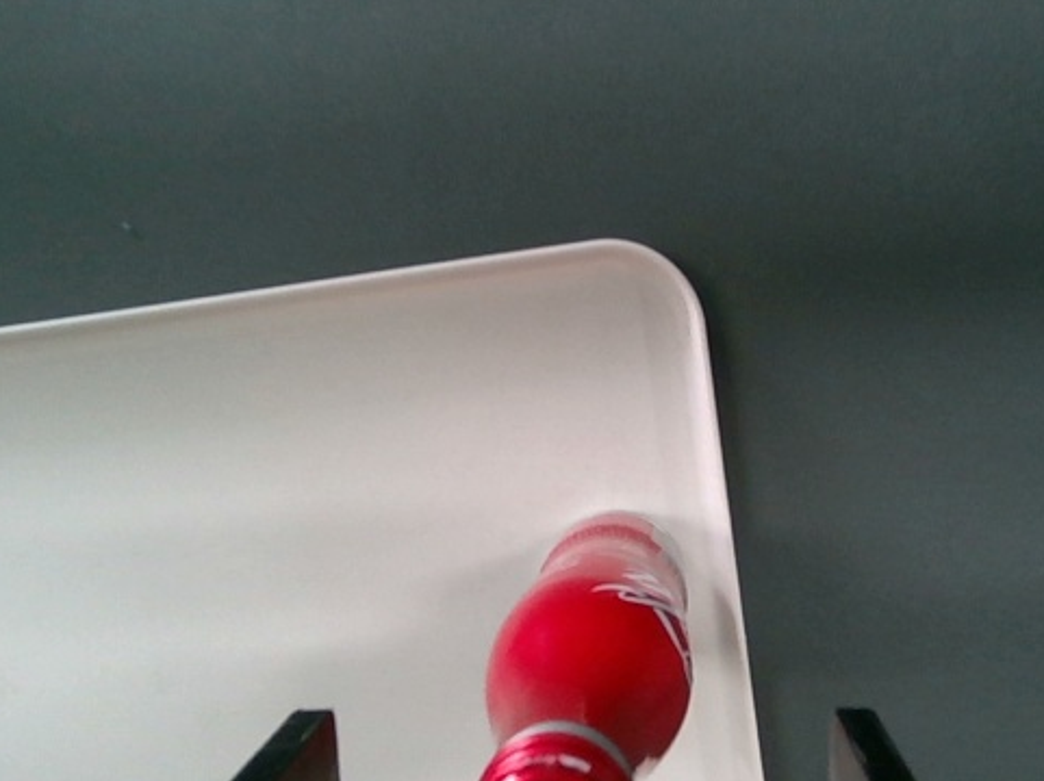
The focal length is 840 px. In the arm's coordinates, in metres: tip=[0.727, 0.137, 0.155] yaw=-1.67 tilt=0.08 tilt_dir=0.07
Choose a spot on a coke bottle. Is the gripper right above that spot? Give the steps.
Coke bottle: pixel (578, 697)
Where the gripper would land: (576, 724)
Offset right in the picture ≈ -0.001 m
Offset up in the picture ≈ 0.000 m
Picture right, in the arm's axes = (cos(yaw), sin(yaw)) = (cos(-1.67), sin(-1.67)) = (-0.099, -0.995)
Picture up, in the arm's axes = (-sin(yaw), cos(yaw)) = (0.995, -0.099)
Move = offset right * picture right + offset up * picture up = -0.001 * (-0.099, -0.995) + 0.000 * (0.995, -0.099) = (0.000, 0.001) m
Target = tip + move = (0.727, 0.137) + (0.000, 0.001) = (0.727, 0.138) m
Length of the move = sqrt(0.000^2 + 0.001^2) = 0.001 m
Lined up (within 0.02 m)? 0.001 < 0.02, so yes
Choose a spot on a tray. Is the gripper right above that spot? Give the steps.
Tray: pixel (252, 482)
Where the gripper would land: (576, 724)
Offset right in the picture ≈ -0.137 m
Offset up in the picture ≈ 0.030 m
Picture right, in the arm's axes = (cos(yaw), sin(yaw)) = (cos(-1.67), sin(-1.67)) = (-0.099, -0.995)
Picture up, in the arm's axes = (-sin(yaw), cos(yaw)) = (0.995, -0.099)
Move = offset right * picture right + offset up * picture up = -0.137 * (-0.099, -0.995) + 0.030 * (0.995, -0.099) = (0.043, 0.133) m
Target = tip + move = (0.727, 0.137) + (0.043, 0.133) = (0.770, 0.270) m
Length of the move = sqrt(0.043^2 + 0.133^2) = 0.140 m
Lined up (within 0.02 m)? 0.140 >= 0.02, so no
